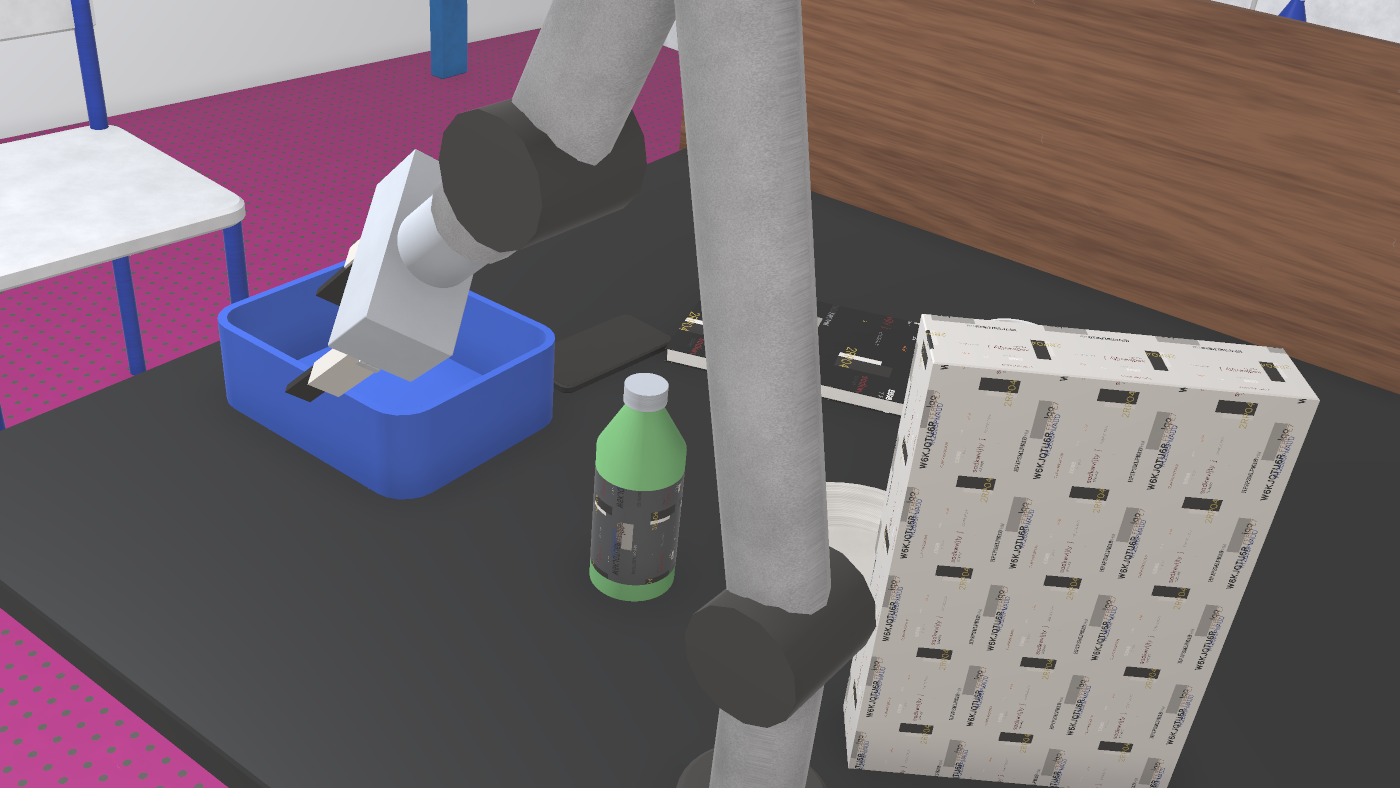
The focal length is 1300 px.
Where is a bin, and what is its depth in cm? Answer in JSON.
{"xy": [372, 430], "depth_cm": 99.4}
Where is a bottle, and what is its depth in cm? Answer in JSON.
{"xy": [637, 495], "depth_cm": 89.2}
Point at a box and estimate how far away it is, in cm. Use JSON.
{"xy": [1065, 549], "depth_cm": 72.7}
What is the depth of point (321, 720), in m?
0.818
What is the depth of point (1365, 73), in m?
1.220
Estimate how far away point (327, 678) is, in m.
0.849
